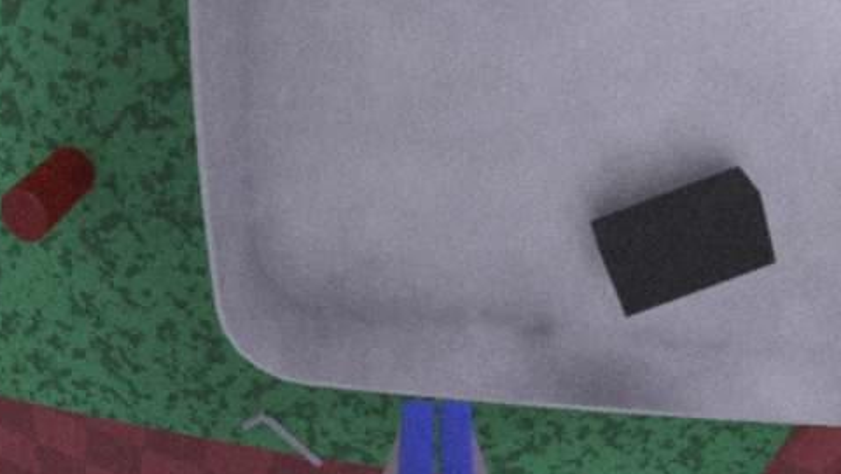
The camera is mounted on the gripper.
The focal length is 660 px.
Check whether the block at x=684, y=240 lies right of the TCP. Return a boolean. true
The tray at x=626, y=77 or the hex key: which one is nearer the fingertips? the tray
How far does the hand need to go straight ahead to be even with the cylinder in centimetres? approx. 9.8 centimetres
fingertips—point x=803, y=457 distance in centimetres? approx. 26.0 centimetres
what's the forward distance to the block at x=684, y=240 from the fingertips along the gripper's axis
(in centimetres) approx. 9.5 centimetres
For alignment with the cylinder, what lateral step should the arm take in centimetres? left: 13.0 centimetres
